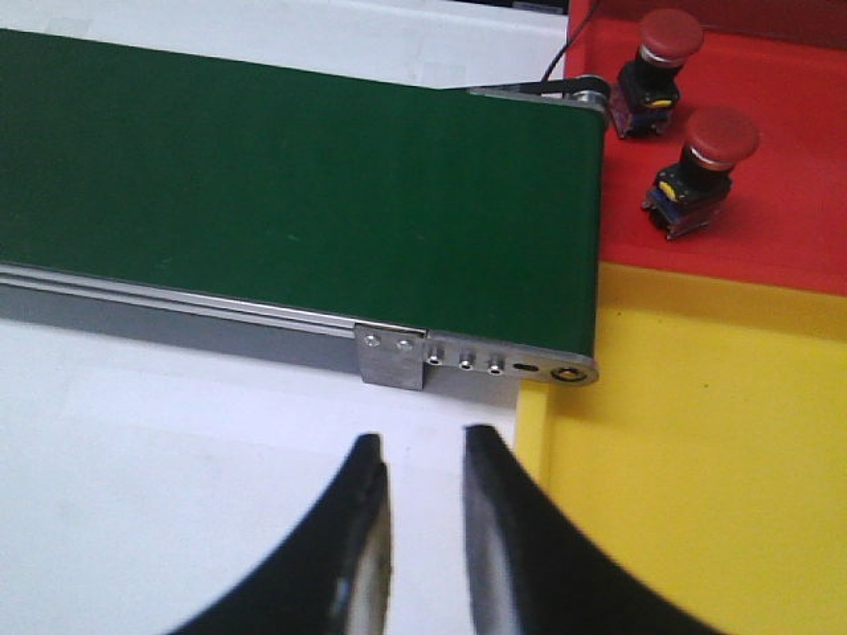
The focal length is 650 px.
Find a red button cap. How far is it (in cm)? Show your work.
Location: (671, 33)
Opposite edges: (641, 35), (703, 35)
Size in the image = 703 - 641 = 62 px
Real size ≈ 3.6 cm
Depth = focal length * real size / size in the image = 650 * 3.6 / 62 = 37.7 cm
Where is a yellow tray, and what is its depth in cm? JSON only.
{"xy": [698, 463], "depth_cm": 34.0}
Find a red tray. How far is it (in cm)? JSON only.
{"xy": [777, 232], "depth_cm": 41.1}
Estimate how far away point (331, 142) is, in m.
0.350
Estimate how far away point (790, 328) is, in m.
0.374
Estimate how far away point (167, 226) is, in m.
0.323
